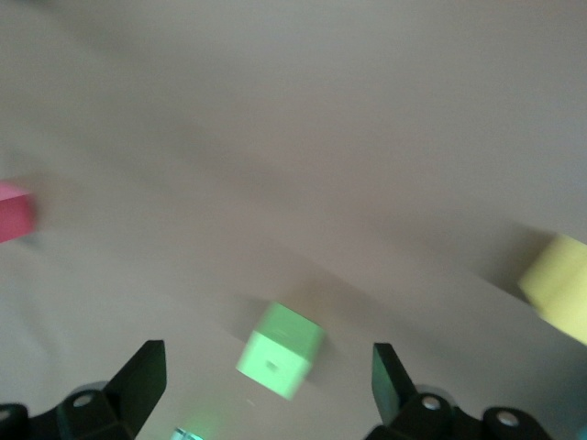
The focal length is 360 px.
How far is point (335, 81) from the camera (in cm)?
31.8
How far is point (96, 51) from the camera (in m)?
0.378
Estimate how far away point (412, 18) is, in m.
0.286
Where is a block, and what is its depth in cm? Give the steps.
Position in the image: (278, 357)
Edge pixels: (261, 383), (301, 316)
Size in pixels = sqrt((301 - 261)**2 + (383 - 316)**2) = 78 px
Real size ~ 8.2 cm
Distance = focal length * real size / size in pixels = 360 * 8.2 / 78 = 37.8 cm
